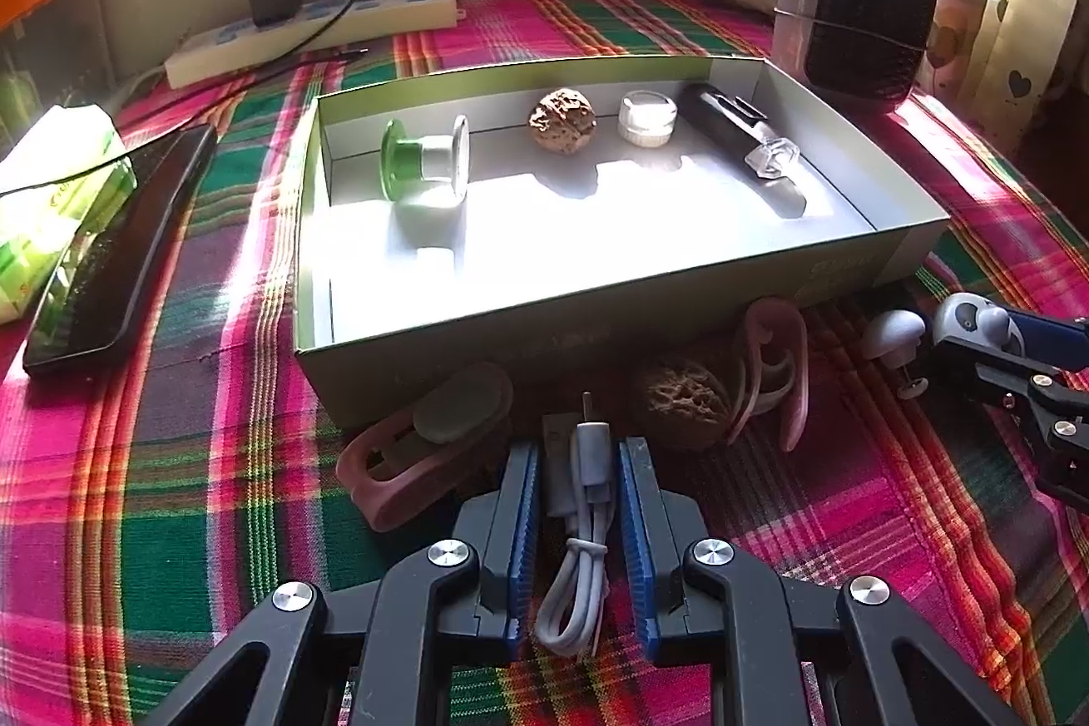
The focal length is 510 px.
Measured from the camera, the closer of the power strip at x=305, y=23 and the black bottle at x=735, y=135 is the black bottle.
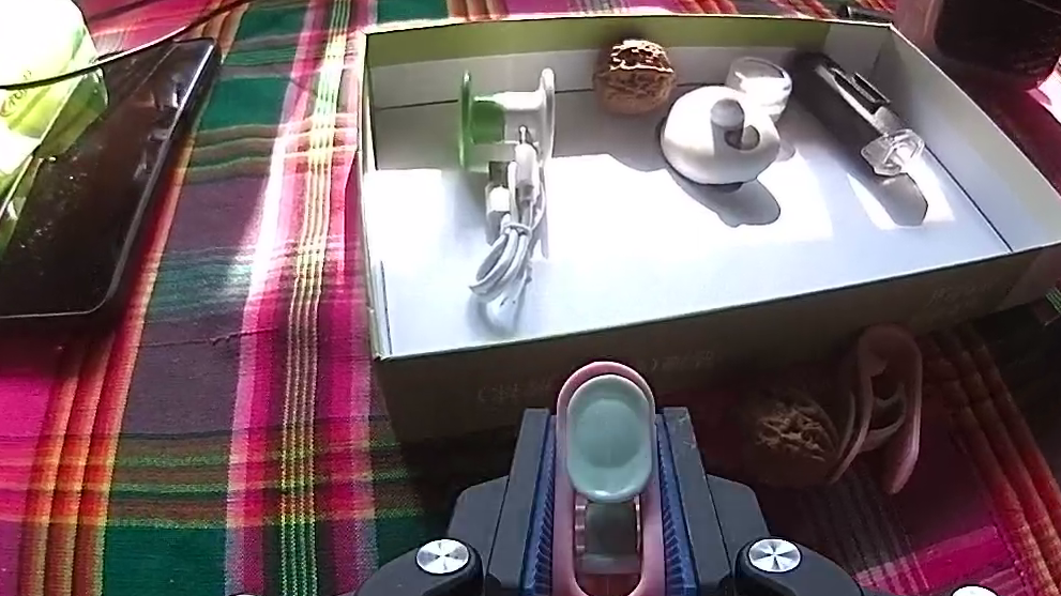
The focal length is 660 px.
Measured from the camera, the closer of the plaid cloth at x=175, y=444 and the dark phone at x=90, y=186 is the plaid cloth.
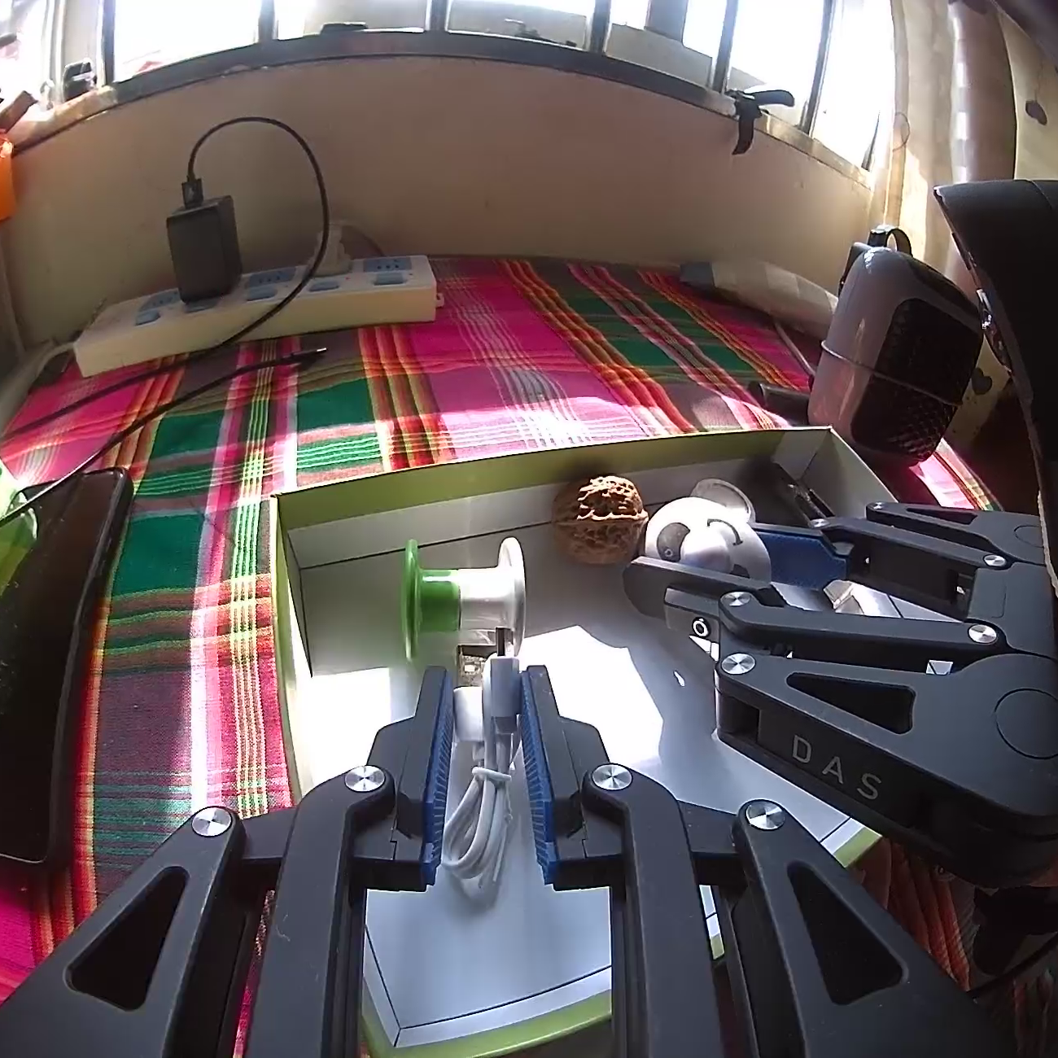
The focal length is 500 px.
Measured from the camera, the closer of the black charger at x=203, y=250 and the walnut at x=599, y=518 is the walnut.
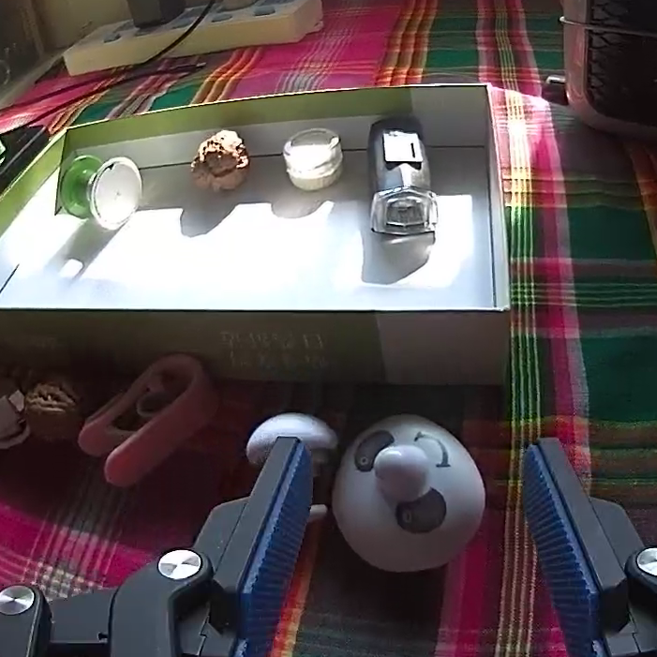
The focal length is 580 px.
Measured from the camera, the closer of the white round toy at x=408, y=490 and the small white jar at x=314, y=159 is the white round toy.
